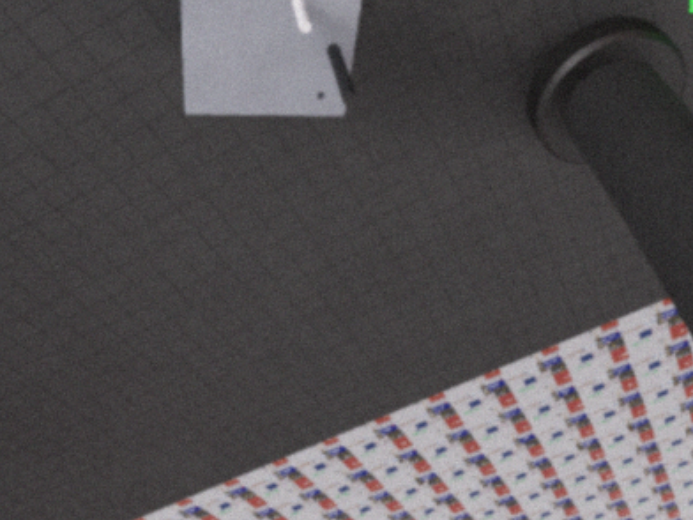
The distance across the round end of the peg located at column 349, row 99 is 0.6 cm.
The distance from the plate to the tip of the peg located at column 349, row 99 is 4.3 cm.
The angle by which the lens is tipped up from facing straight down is 44°.
